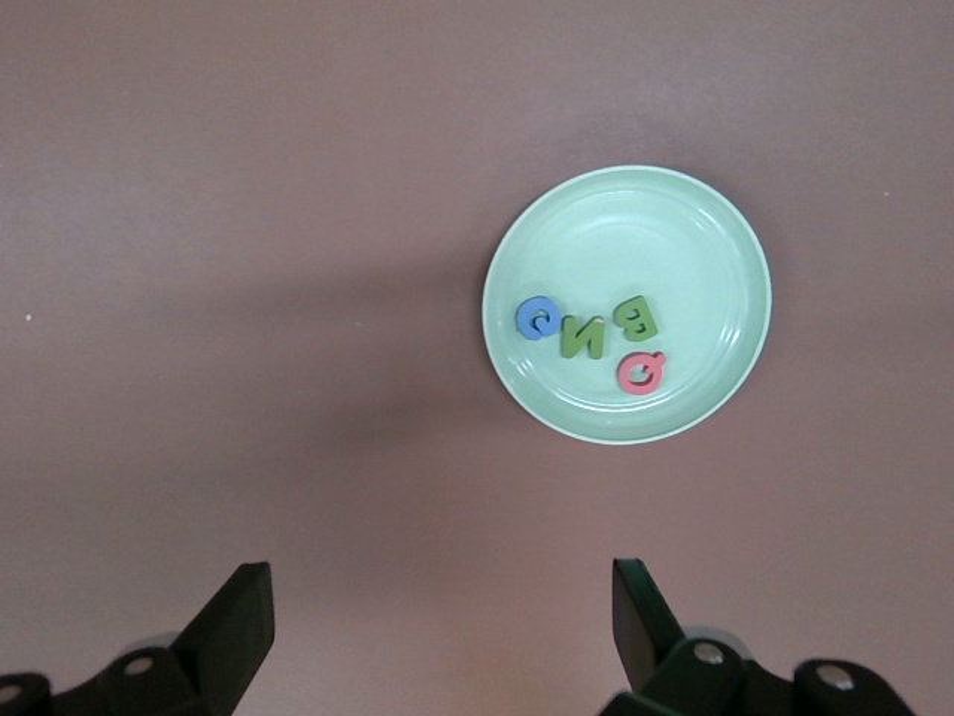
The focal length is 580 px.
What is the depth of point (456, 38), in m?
0.382
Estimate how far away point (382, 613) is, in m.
0.522
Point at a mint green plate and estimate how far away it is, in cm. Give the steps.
Location: (617, 234)
Endpoints: (483, 305), (769, 305)
Size in the image = 769 - 483 = 286 px
Actual size ~ 19.7 cm
Distance = focal length * actual size / size in the image = 580 * 19.7 / 286 = 40.0 cm
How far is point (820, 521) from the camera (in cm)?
45.7
